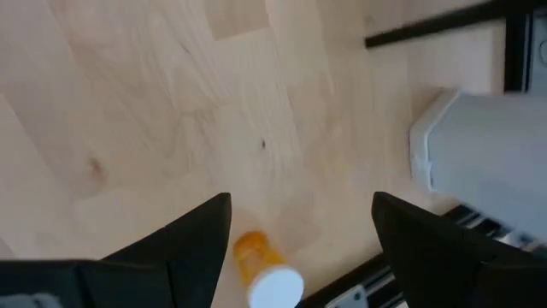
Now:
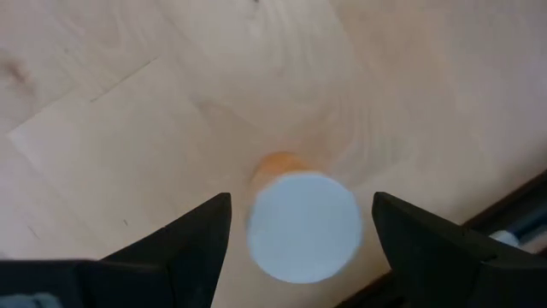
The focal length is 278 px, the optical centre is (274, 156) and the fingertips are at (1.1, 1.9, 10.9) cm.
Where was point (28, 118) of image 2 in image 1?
[92, 196]
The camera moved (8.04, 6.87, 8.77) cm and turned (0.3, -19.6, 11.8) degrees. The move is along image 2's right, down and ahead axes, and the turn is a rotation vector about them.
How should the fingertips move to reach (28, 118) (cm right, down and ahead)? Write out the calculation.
Match in image 1: (92, 196)
Lens distortion: small
Without the rotation = (92, 196) rotated by (-0.3, 19.6, -11.8) degrees = (216, 215)
Shift in x = 216 - 28 = 188 px
Pixels from centre = 216 - 274 = -58 px
Depth = (focal length × move right - pixels from centre × move ahead) / shift = (278 × 8.04 - (-58) × 8.77) / 188 = (2235.12 - (-508.66)) / 188 = 2743.78 / 188 = 14.6 cm
Right of the camera ≈ -13.1 cm
Down from the camera ≈ -2.0 cm
Offset = (right, down, depth) - fingertips = (-13.1, -2.0, 14.6) - (1.1, 1.9, 10.9) = (-14.2, -3.9, 3.7) cm
Would the fingertips close on that exact spot? no
